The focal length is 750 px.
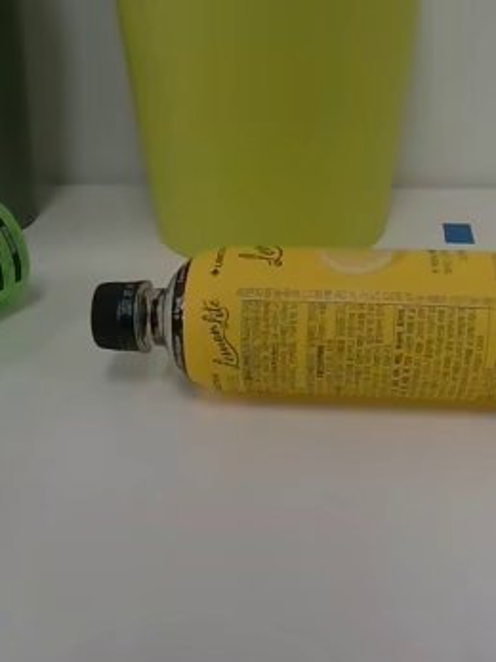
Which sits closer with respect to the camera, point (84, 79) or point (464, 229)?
point (464, 229)

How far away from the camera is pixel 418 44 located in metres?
0.55

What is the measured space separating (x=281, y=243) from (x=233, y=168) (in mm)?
55

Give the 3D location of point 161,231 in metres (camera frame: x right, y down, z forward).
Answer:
(-0.058, -0.066, 0.505)

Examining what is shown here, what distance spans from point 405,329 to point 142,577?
0.446 feet

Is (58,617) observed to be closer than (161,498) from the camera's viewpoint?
Yes

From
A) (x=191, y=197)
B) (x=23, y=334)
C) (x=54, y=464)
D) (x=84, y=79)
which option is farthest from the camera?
(x=84, y=79)

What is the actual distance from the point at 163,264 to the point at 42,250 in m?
0.09

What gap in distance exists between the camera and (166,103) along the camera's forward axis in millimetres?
435

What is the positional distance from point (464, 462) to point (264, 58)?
0.24 m

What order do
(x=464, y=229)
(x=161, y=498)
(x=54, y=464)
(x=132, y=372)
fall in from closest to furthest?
(x=161, y=498)
(x=54, y=464)
(x=132, y=372)
(x=464, y=229)

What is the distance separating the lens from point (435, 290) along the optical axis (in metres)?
0.29

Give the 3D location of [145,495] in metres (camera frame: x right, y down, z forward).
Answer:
(-0.038, 0.062, 0.280)

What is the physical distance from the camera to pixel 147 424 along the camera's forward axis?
0.32 metres

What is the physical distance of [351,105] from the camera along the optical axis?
0.43m

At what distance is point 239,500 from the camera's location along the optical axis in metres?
0.28

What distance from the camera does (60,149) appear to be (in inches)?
24.39

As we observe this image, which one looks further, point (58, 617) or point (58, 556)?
point (58, 556)

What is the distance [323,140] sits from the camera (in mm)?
433

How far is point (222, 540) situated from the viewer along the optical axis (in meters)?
0.26

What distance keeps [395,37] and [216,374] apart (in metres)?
0.23

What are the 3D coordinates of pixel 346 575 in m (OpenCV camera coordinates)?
(0.032, 0.080, 0.241)

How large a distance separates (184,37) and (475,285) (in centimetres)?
21.6
